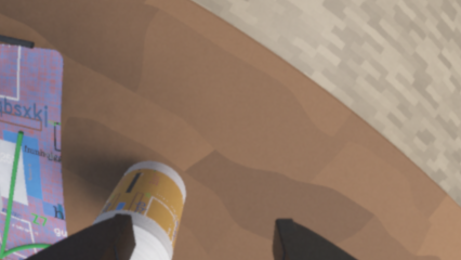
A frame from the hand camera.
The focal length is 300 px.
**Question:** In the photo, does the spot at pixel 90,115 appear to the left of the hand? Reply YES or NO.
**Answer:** YES.

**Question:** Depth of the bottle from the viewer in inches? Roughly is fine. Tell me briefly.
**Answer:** 7 inches.

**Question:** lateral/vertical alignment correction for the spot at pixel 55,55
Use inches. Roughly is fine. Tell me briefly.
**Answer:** 5 inches left and 3 inches up, then it's aligned.

